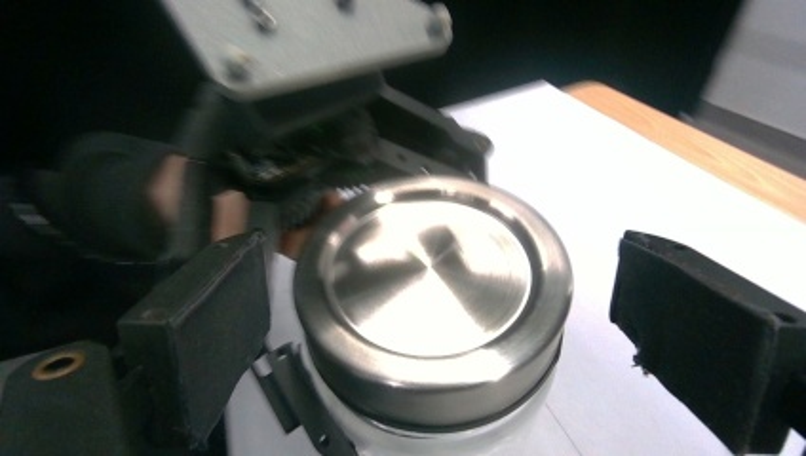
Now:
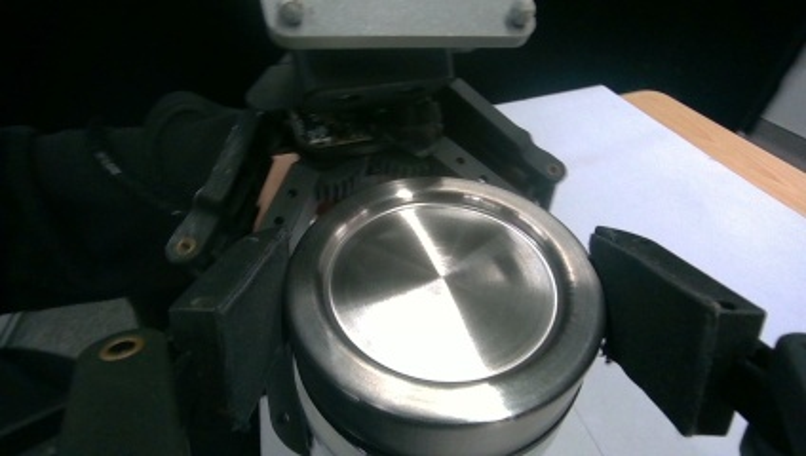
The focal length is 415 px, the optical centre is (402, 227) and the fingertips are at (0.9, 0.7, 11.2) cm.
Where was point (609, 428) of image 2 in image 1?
[574, 413]
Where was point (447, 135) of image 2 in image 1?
[382, 136]
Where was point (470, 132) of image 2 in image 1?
[398, 127]
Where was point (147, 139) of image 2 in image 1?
[70, 185]
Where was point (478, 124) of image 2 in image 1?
[405, 120]
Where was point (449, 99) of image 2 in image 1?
[378, 105]
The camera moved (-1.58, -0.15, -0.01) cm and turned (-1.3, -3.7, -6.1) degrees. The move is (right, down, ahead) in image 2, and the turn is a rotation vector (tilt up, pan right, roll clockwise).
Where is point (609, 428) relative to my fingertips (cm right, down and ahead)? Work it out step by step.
In image 1: (574, 413)
Lens distortion: small
Without the rotation = (574, 413) rotated by (1.3, 3.7, 6.1) degrees = (583, 426)
Parallax in x = 583 - 609 = -26 px
Pixels from centre = 583 - 402 = 181 px
Depth = (focal length · move right - pixels from centre · move ahead) / parallax = (415 · (-1.58) - 181 · (-0.01)) / (-26) = (-655.7 - (-1.81)) / (-26) = -653.89 / (-26) = 25.1 cm
Right of the camera ≈ 12.6 cm
Down from the camera ≈ 12.4 cm
Offset = (right, down, depth) - fingertips = (12.6, 12.4, 25.1) - (0.9, 0.7, 11.2) = (11.7, 11.7, 13.9) cm
Between the fingers? no
